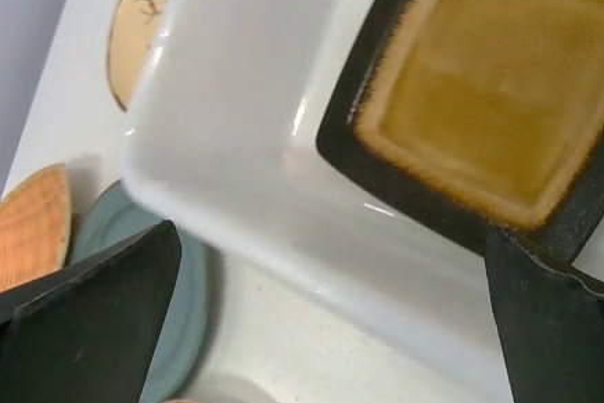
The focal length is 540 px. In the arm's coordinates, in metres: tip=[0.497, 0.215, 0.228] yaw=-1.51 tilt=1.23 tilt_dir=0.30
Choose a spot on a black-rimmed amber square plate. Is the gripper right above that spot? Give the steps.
Black-rimmed amber square plate: pixel (513, 79)
Spot straight below the gripper: (540, 285)
Offset right in the picture: about -0.001 m
Offset up in the picture: about 0.121 m
Picture right, in the arm's axes = (cos(yaw), sin(yaw)) = (cos(-1.51), sin(-1.51)) = (0.061, -0.998)
Picture up, in the arm's axes = (-sin(yaw), cos(yaw)) = (0.998, 0.061)
Move = offset right * picture right + offset up * picture up = -0.001 * (0.061, -0.998) + 0.121 * (0.998, 0.061) = (0.121, 0.008) m
Goal = tip + move = (0.497, 0.215) + (0.121, 0.008) = (0.618, 0.223) m
Length of the move = sqrt(0.121^2 + 0.008^2) = 0.121 m
Lined up (within 0.02 m)? 0.121 >= 0.02, so no
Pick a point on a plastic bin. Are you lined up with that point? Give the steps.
Plastic bin: pixel (270, 114)
Spot straight below the gripper: (540, 285)
Offset right in the picture: about -0.183 m
Offset up in the picture: about 0.134 m
Picture right, in the arm's axes = (cos(yaw), sin(yaw)) = (cos(-1.51), sin(-1.51)) = (0.061, -0.998)
Picture up, in the arm's axes = (-sin(yaw), cos(yaw)) = (0.998, 0.061)
Move = offset right * picture right + offset up * picture up = -0.183 * (0.061, -0.998) + 0.134 * (0.998, 0.061) = (0.123, 0.191) m
Goal = tip + move = (0.497, 0.215) + (0.123, 0.191) = (0.620, 0.406) m
Length of the move = sqrt(0.123^2 + 0.191^2) = 0.227 m
Lined up (within 0.02 m)? 0.227 >= 0.02, so no
